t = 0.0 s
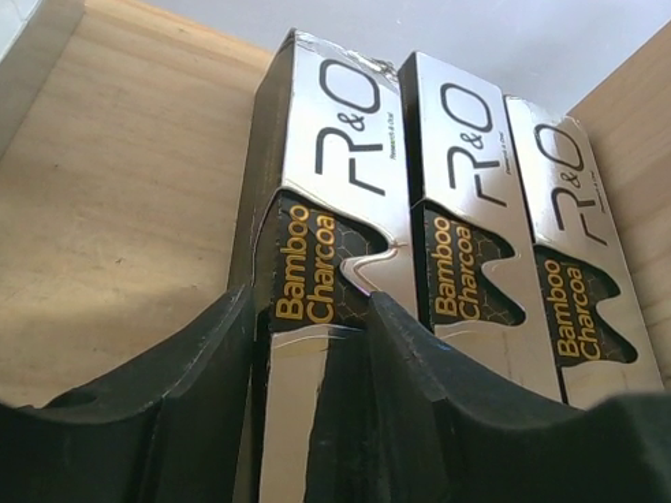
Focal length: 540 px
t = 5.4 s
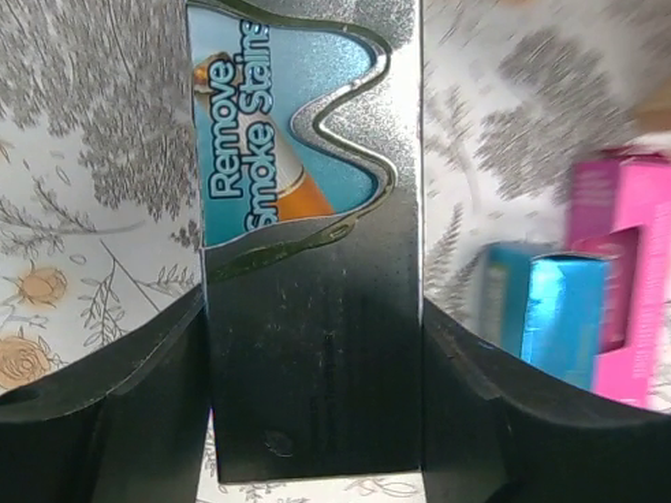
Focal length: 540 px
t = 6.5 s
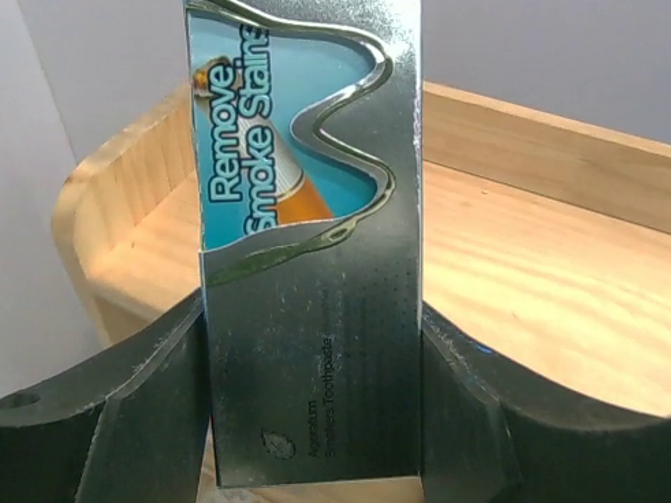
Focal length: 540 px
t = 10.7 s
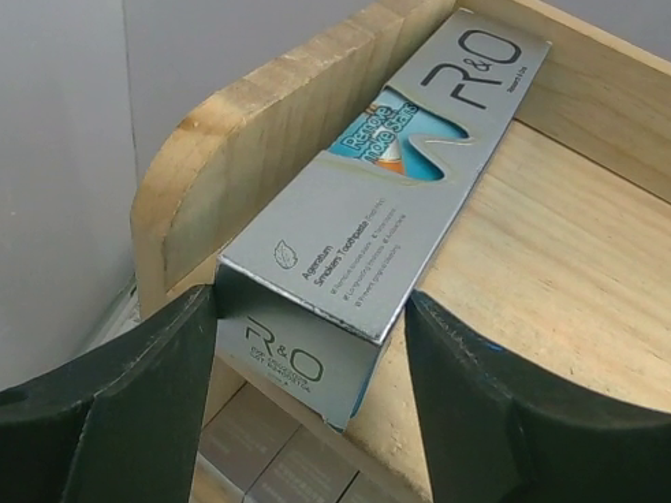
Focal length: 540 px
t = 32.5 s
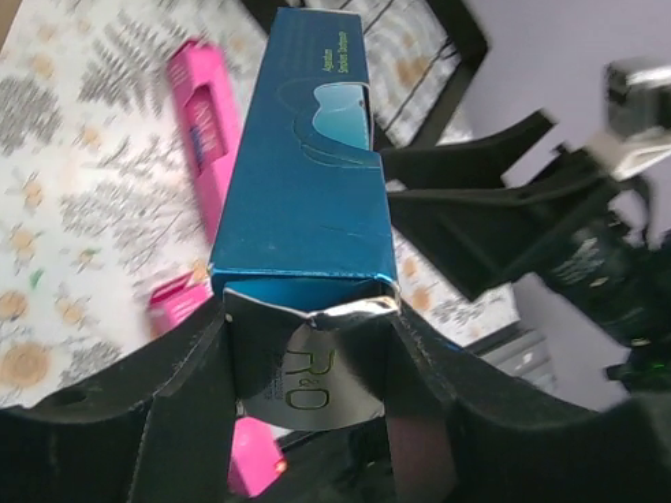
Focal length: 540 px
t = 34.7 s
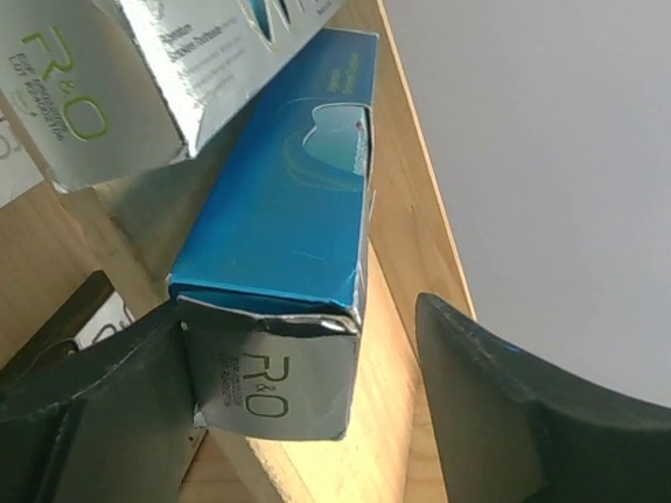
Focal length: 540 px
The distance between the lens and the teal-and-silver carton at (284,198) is five inches.
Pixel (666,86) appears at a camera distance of nineteen inches.
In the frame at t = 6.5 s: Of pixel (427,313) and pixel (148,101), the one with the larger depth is pixel (148,101).
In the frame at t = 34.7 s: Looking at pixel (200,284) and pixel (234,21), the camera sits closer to pixel (200,284).
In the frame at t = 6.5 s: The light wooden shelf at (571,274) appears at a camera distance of twelve inches.
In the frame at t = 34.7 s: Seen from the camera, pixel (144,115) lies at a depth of four inches.
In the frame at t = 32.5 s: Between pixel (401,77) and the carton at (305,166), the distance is twenty-two inches.
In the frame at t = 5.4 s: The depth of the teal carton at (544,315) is ten inches.
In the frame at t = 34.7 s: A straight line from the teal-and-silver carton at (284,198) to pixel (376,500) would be eight inches long.
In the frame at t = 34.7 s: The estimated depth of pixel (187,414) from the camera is five inches.
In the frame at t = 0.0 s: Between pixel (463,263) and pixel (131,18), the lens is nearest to pixel (463,263).
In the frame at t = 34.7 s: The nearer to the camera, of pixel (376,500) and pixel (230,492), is pixel (376,500).
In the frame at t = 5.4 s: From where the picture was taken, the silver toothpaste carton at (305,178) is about four inches away.
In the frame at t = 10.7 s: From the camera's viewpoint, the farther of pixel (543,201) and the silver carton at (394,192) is pixel (543,201).
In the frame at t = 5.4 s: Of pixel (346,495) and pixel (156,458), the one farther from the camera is pixel (346,495).
